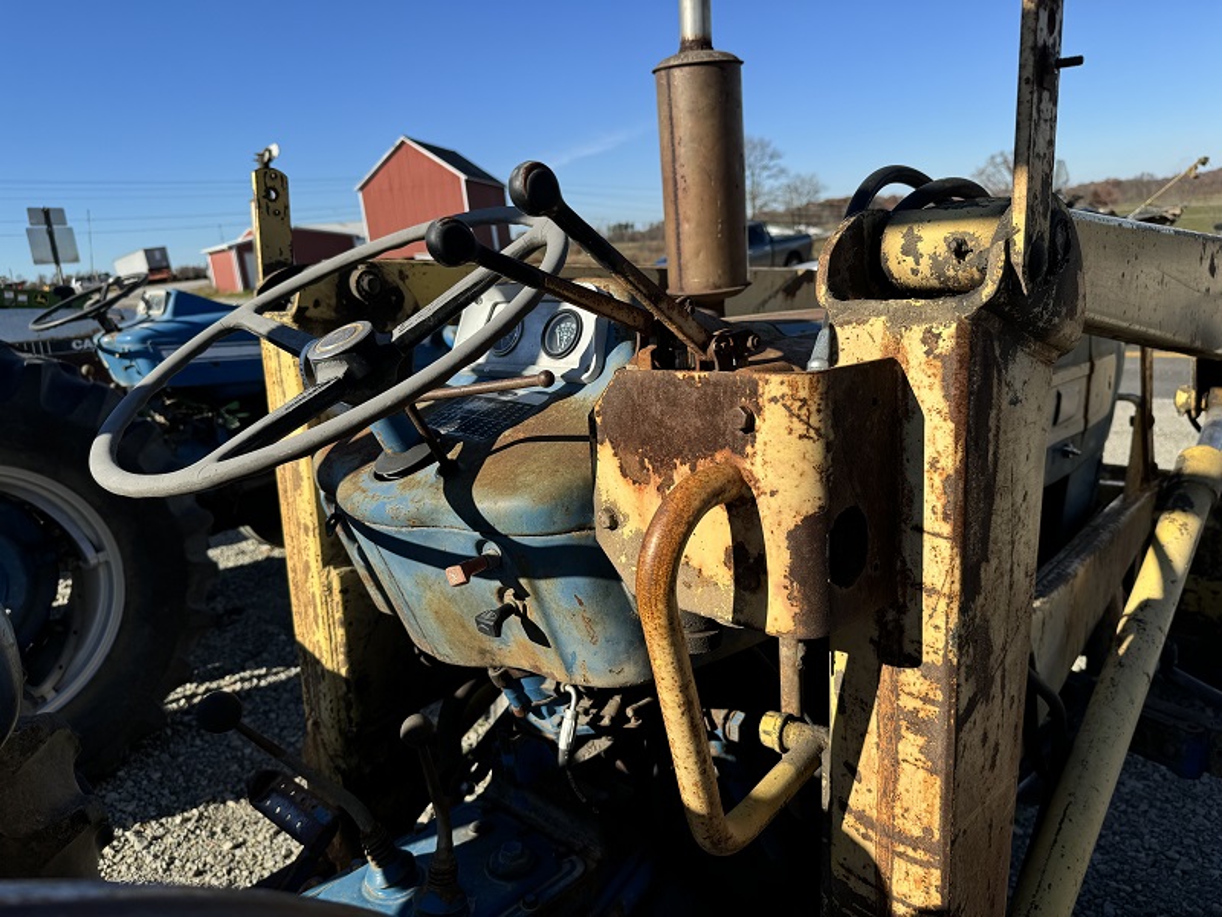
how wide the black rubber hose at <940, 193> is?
0.04 m.

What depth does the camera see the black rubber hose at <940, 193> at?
1.94 m.

